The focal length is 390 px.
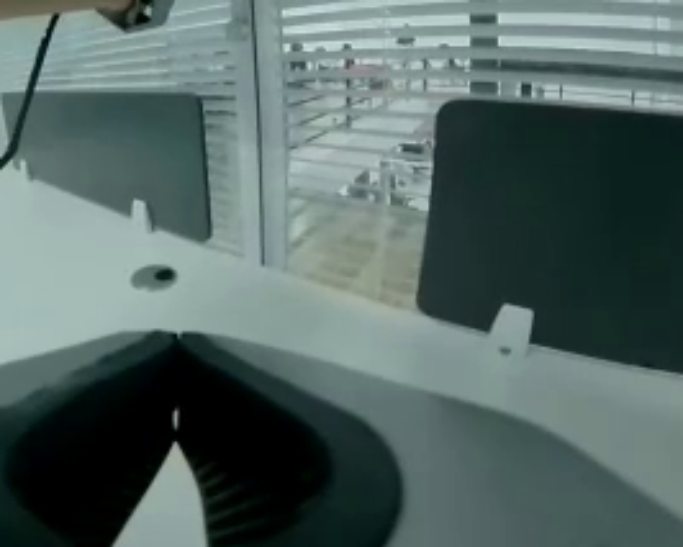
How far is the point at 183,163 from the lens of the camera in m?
0.522

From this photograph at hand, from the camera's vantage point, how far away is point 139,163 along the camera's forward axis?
0.564 m

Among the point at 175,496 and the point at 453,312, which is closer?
the point at 175,496

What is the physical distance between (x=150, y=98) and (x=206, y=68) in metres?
0.111

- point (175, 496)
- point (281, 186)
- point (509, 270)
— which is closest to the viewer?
point (175, 496)

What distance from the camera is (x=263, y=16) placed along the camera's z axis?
400 mm

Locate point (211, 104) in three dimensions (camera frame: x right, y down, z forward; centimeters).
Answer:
(-16.9, -23.0, 48.1)

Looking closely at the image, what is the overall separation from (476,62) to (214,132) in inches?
13.53

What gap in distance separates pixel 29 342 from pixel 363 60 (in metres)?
0.504

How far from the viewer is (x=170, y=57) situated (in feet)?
1.545

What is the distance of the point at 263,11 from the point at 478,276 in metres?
0.384

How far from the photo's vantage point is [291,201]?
51.1 centimetres

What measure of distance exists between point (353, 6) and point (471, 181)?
0.219m

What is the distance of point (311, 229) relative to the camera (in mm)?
518

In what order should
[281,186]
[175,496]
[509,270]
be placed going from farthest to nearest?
[281,186] > [509,270] > [175,496]

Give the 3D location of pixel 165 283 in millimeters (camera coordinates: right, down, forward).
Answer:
(-233, 24, 506)

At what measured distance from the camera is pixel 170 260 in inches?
21.79

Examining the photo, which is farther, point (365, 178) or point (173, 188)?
point (173, 188)

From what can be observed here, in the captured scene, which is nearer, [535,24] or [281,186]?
[535,24]

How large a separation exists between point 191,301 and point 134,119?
314 mm

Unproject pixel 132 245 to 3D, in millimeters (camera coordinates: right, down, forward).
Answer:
(-330, -31, 574)

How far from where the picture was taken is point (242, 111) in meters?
0.467

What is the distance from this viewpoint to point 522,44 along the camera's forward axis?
338 mm
